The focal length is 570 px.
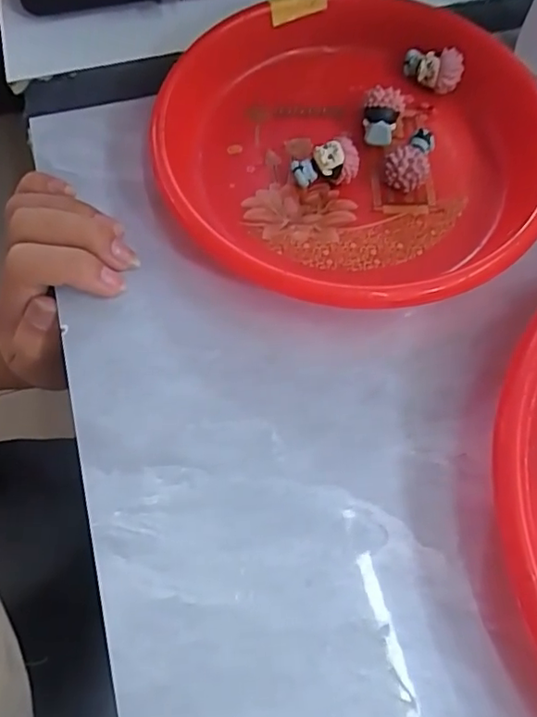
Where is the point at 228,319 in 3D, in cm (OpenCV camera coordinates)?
(-1.7, -1.7, 24.2)

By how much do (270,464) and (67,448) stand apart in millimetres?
264

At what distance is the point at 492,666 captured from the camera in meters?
0.190

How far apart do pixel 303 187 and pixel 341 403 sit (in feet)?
0.342

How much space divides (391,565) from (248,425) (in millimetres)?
72

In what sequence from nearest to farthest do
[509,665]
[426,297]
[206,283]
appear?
[509,665]
[426,297]
[206,283]

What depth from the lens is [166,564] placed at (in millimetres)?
202

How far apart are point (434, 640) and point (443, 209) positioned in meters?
0.180

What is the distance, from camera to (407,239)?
0.259 m

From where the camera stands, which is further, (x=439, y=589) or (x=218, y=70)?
(x=218, y=70)

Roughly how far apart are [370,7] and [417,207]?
111 millimetres

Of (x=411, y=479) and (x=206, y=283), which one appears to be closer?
(x=411, y=479)

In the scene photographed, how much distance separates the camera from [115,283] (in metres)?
0.244

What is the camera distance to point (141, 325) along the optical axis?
0.242 metres

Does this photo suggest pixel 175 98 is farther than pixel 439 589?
Yes

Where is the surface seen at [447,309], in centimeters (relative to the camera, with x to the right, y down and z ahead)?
(7.6, -2.1, 24.5)

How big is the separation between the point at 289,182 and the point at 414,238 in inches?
2.50

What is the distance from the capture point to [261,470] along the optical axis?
0.707 ft

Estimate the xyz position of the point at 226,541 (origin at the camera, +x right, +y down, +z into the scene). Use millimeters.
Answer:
(-15, 65, 205)

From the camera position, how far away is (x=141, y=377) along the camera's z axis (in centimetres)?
23.2

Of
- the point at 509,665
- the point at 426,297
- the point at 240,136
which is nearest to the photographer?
the point at 509,665

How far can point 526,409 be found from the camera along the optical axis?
21.4 centimetres

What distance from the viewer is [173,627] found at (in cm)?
19.4
